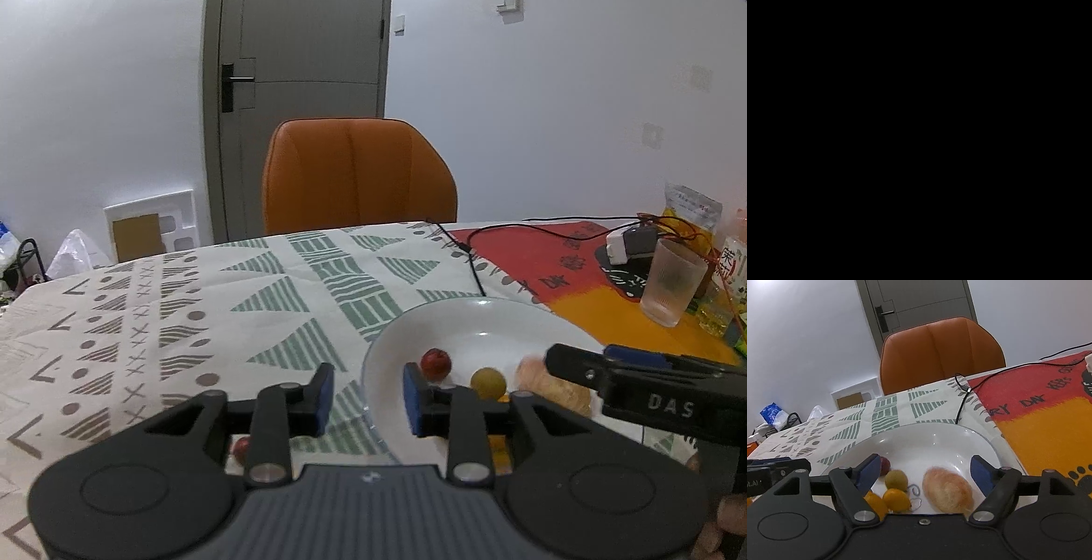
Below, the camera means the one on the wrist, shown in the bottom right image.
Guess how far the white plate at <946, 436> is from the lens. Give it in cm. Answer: 24.2 centimetres.
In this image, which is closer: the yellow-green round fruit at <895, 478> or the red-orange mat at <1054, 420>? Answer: The yellow-green round fruit.
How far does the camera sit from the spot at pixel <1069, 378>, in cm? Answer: 34.3 centimetres.
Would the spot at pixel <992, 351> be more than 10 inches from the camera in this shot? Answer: Yes.
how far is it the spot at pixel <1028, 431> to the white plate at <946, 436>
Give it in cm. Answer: 11.9 centimetres.
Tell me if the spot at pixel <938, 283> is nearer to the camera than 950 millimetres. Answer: No.
